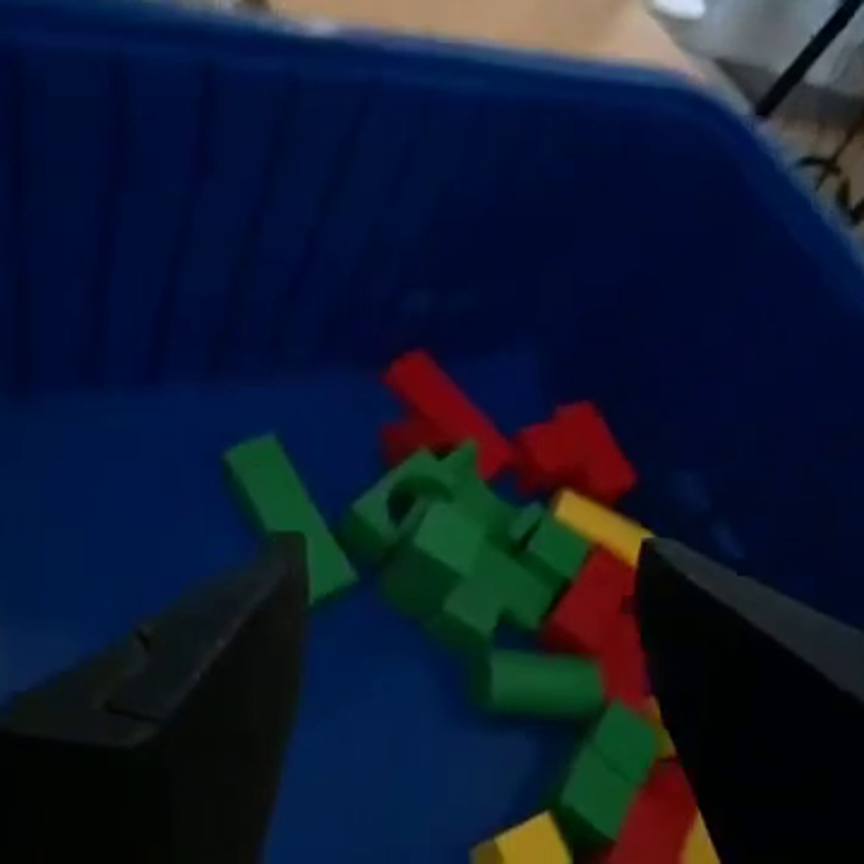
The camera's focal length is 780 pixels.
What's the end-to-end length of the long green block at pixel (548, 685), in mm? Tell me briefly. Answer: Probably 66 millimetres.
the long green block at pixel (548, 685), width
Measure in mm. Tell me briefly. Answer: roughly 28 millimetres
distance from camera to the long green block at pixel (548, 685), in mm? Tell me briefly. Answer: Roughly 372 millimetres from the viewpoint.
